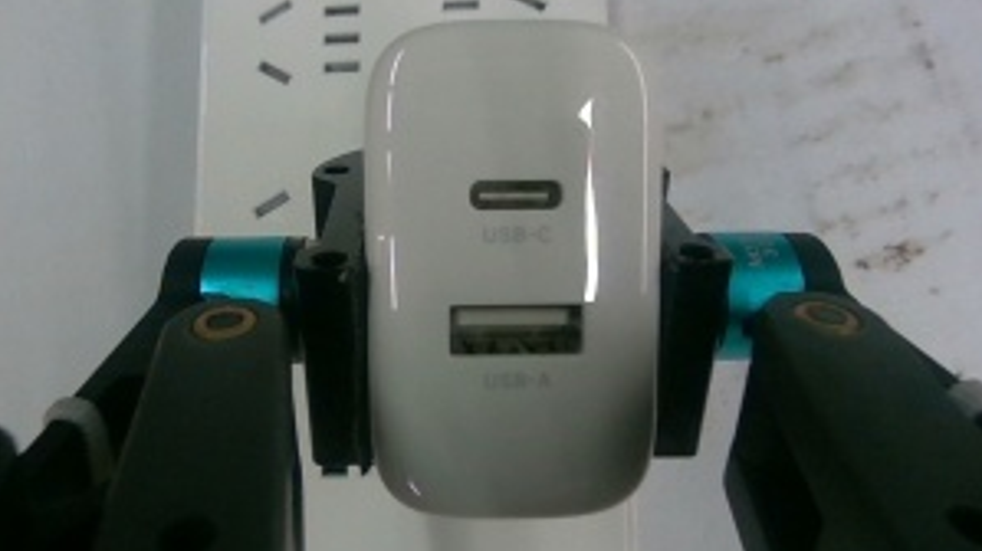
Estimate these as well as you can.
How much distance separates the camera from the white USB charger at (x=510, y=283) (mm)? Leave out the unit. 86
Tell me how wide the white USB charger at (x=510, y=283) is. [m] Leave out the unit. 0.035
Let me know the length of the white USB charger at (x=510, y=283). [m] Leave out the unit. 0.061
